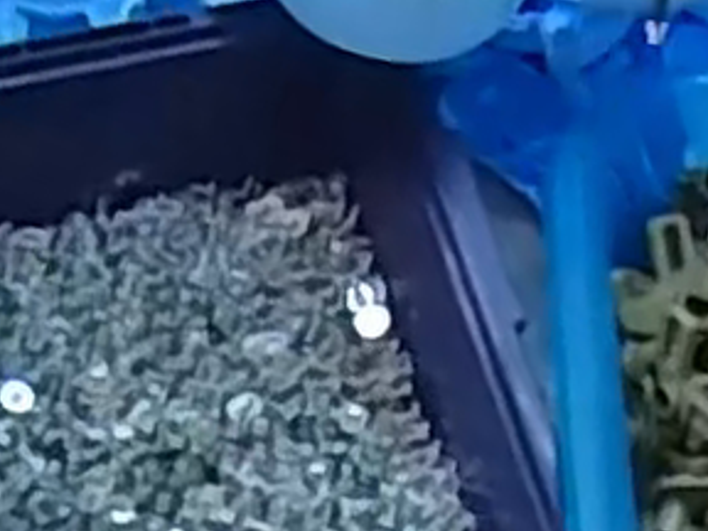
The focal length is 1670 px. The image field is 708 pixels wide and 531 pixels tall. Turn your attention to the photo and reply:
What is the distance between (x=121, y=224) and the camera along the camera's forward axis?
0.409 m

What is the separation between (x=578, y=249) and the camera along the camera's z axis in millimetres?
376

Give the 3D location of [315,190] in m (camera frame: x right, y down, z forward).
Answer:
(-0.009, -0.019, 0.424)

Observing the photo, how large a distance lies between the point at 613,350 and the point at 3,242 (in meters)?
0.148

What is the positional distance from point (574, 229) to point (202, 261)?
0.092 meters

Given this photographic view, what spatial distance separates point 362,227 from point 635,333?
0.077 metres

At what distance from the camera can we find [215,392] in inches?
15.52

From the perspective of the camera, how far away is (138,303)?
0.403 metres

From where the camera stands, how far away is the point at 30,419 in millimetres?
385

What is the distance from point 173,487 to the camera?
385mm

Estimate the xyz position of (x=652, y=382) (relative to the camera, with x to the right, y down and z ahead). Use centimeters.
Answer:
(6.8, 2.7, 37.7)

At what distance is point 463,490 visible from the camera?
37.5cm

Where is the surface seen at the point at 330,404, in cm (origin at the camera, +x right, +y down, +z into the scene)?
(-0.5, 3.3, 39.2)

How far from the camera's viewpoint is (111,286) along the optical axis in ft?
1.326

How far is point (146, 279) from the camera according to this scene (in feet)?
1.329
